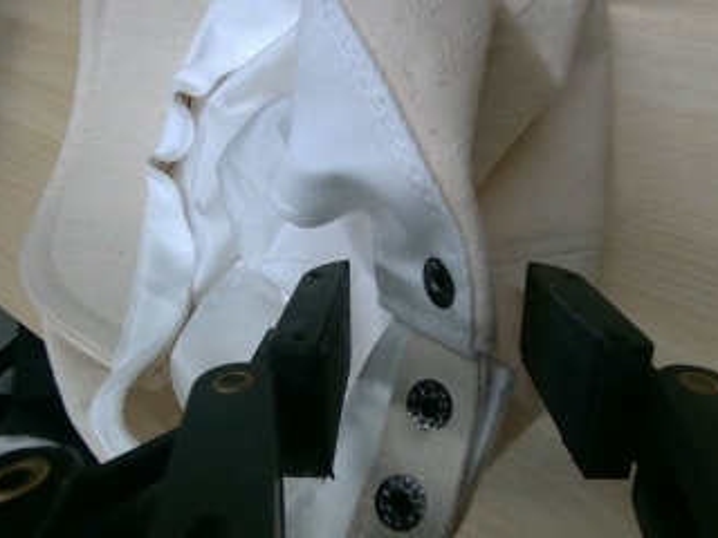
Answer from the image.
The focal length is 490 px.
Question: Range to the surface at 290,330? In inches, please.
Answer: 3.0 inches

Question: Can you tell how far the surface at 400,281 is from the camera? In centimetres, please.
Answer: 8.1 centimetres

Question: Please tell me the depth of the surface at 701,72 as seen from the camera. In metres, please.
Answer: 0.131 metres

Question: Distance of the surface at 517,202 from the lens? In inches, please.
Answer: 4.7 inches

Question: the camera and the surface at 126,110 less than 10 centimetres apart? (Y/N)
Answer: N

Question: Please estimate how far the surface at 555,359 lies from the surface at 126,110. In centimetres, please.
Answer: 25.2 centimetres

